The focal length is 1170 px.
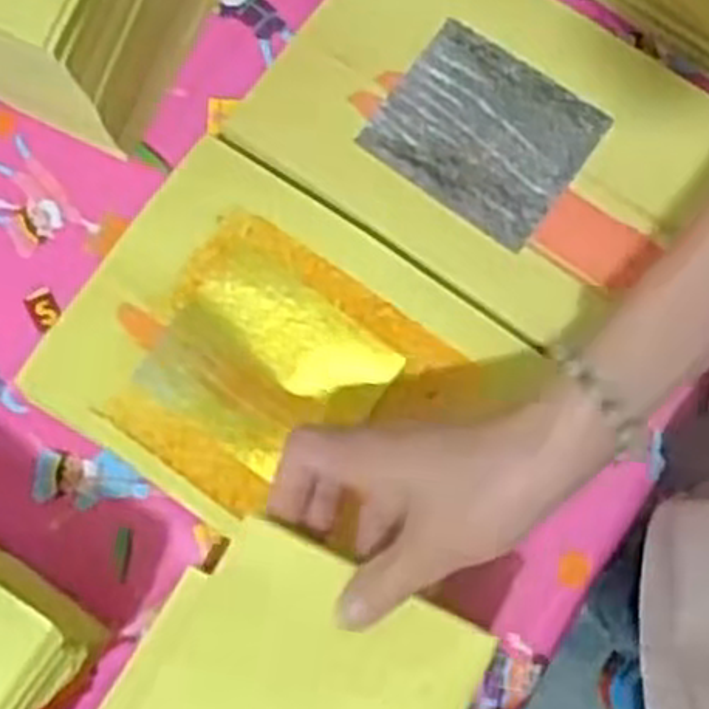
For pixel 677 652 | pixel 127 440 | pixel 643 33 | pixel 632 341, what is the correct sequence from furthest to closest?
pixel 643 33, pixel 127 440, pixel 677 652, pixel 632 341

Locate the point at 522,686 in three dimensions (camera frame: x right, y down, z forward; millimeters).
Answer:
(81, 159, 574)

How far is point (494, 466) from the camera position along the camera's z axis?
0.423 m

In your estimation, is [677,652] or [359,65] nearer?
[677,652]

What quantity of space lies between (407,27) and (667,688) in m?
0.348

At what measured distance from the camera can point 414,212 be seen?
1.951 feet

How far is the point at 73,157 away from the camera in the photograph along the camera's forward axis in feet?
2.106

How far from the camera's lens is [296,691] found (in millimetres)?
473

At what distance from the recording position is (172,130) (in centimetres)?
64.2

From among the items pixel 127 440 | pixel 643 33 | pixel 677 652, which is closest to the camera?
pixel 677 652

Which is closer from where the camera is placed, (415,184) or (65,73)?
(65,73)

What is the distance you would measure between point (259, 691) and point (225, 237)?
0.752 feet

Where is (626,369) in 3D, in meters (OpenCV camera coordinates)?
(0.095, 0.005, 0.411)

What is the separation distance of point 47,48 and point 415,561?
0.276 m

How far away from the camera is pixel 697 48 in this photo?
616 mm

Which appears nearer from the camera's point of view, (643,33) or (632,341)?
(632,341)

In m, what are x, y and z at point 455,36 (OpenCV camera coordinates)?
(0.054, -0.169, 0.610)

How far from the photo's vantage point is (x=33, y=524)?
597 millimetres

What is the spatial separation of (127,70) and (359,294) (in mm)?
163

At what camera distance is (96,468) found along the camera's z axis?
59.9cm

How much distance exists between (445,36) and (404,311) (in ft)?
0.494

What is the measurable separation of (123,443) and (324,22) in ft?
0.807

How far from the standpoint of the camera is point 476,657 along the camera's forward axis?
48.4 centimetres
